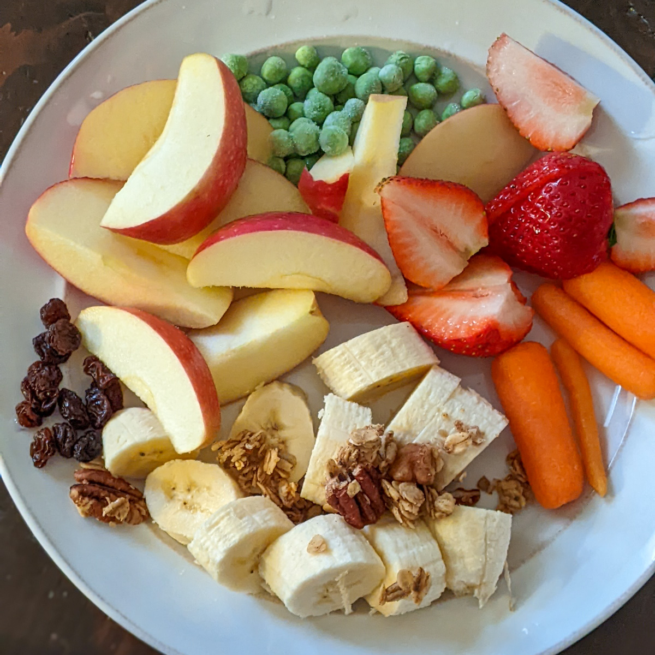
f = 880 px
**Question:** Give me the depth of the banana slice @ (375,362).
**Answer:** 28.9 centimetres

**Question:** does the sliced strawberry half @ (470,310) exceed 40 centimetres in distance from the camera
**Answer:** no

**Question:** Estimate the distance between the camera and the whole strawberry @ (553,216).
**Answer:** 28.4 centimetres

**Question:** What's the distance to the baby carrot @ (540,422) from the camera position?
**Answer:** 29.3 centimetres

